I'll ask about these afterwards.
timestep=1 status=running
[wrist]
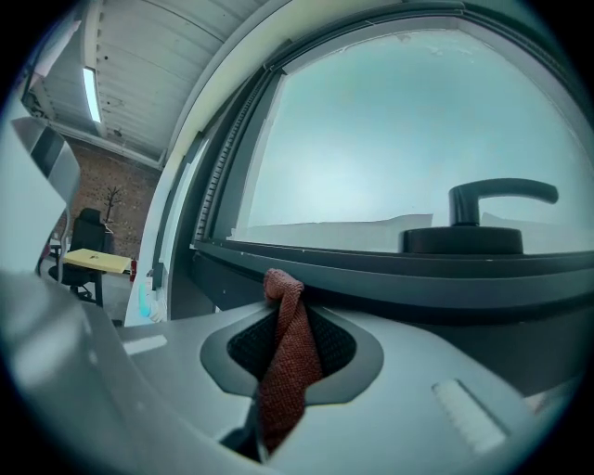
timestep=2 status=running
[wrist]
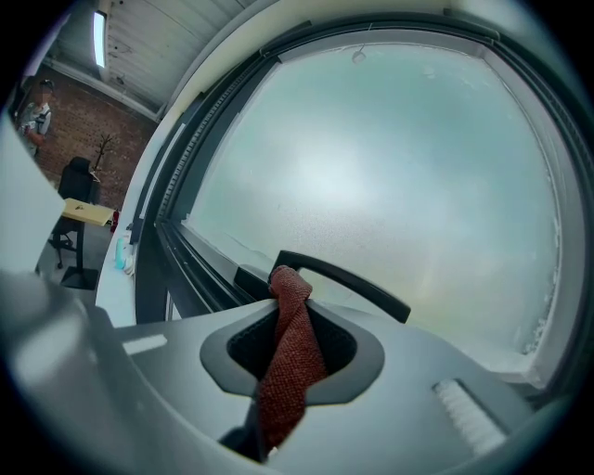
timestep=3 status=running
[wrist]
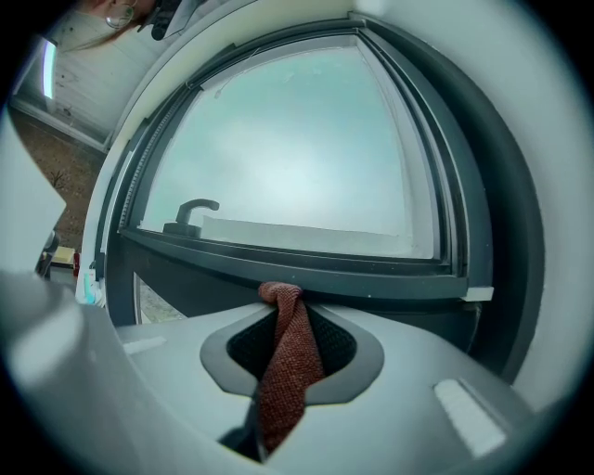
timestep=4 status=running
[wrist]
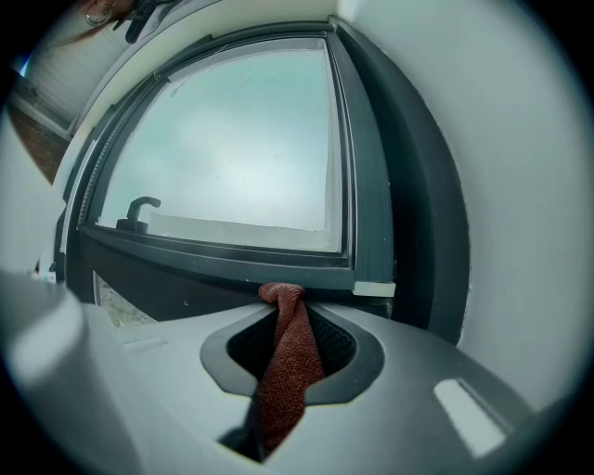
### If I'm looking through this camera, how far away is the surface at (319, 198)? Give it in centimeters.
20.1 centimetres, roughly.

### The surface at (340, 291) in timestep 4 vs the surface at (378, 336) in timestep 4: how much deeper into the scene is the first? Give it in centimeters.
About 4.4 centimetres further away.

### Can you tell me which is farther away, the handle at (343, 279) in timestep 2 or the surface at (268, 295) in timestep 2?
I think the surface at (268, 295) in timestep 2.

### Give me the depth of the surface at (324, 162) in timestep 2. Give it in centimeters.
Somewhere near 18.5 centimetres.

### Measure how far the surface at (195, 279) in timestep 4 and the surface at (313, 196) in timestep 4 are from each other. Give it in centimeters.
~17.8 centimetres

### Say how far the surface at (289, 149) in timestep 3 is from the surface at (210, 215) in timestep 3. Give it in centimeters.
19.5 centimetres or so.

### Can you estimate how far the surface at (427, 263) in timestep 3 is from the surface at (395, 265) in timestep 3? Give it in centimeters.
They're about 2.9 centimetres apart.

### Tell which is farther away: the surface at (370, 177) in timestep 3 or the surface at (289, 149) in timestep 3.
Looks like the surface at (289, 149) in timestep 3.

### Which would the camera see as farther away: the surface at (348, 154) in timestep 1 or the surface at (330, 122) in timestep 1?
The surface at (330, 122) in timestep 1 lies farther out.

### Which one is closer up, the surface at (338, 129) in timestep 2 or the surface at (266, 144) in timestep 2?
That's the surface at (338, 129) in timestep 2.

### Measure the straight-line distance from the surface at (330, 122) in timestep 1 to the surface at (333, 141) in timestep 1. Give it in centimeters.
About 5.8 centimetres, straight-line.

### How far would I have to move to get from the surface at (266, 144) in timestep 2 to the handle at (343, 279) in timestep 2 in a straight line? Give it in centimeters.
Roughly 28.2 centimetres.

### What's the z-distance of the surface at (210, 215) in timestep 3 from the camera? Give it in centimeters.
The camera is 24.8 centimetres from the surface at (210, 215) in timestep 3.

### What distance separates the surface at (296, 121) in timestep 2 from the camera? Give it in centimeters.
Around 23.2 centimetres.

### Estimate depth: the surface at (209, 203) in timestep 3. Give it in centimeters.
It's roughly 18.8 centimetres from the lens.

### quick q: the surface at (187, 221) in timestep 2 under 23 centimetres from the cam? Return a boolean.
False

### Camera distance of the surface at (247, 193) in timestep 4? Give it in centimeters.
20.8 centimetres, roughly.

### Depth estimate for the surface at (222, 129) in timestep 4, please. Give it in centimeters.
About 23.6 centimetres.

